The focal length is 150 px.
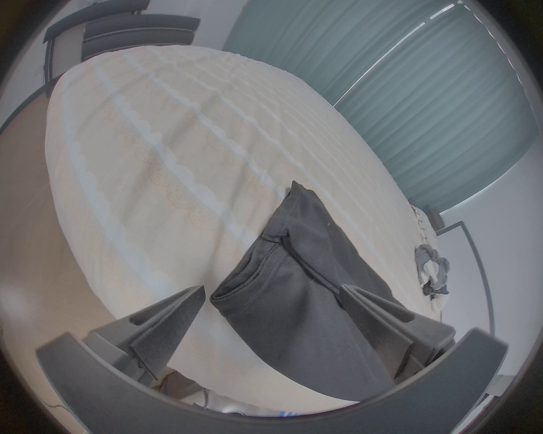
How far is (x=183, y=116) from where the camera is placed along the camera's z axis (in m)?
0.146

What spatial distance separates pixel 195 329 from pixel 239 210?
10.6 cm

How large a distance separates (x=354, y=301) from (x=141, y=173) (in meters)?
0.186

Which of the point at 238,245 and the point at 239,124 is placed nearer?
the point at 238,245

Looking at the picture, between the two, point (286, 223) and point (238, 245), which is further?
point (286, 223)

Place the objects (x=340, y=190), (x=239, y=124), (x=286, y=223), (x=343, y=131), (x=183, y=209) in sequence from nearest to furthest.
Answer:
(x=183, y=209)
(x=286, y=223)
(x=239, y=124)
(x=340, y=190)
(x=343, y=131)

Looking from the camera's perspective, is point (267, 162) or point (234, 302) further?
point (267, 162)

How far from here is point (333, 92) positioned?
1.099m

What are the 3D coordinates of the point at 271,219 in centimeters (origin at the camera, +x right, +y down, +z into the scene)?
(0.2, 0.2, 15.2)

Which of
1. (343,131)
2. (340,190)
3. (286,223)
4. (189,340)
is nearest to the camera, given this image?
(189,340)

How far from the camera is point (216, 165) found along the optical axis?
0.146 meters

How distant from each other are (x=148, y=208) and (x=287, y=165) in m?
0.182

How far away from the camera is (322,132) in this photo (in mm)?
388

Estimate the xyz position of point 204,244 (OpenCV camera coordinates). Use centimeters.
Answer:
(-5.2, 2.2, 10.9)

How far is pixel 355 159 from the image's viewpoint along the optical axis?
0.456 meters

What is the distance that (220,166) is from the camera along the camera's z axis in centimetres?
14.9

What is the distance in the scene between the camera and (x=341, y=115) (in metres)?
0.949

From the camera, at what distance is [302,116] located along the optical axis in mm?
362

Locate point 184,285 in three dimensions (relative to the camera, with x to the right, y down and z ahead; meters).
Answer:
(-0.061, 0.049, 0.089)

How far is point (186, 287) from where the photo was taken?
90 millimetres

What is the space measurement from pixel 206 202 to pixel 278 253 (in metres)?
0.081

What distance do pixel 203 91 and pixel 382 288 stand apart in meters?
0.446

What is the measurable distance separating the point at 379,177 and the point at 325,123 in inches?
14.86
